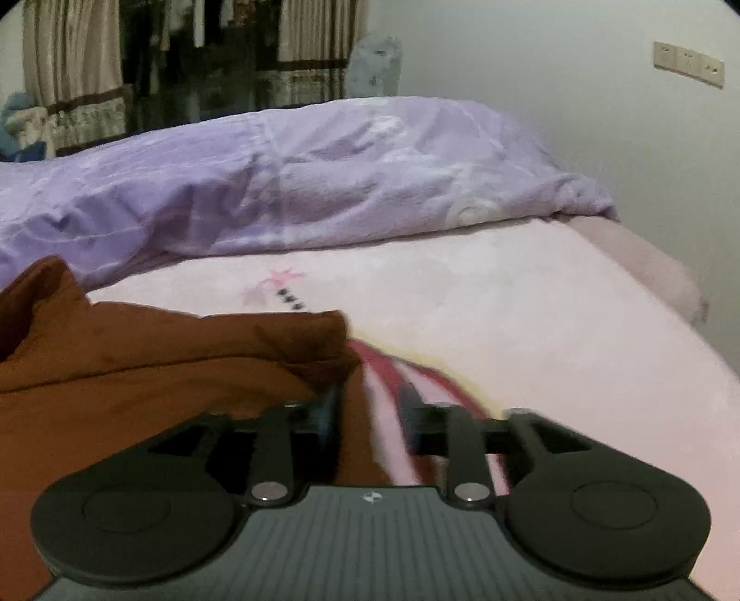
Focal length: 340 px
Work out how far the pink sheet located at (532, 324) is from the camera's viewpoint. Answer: 9.0 inches
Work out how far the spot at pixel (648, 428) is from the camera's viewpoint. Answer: 6.0 inches
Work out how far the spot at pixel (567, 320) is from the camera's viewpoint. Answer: 9.2 inches
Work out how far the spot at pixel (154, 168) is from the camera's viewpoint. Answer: 12.8 inches
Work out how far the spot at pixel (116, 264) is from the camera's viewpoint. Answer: 10.2 inches
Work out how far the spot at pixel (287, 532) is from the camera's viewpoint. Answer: 1.8 inches
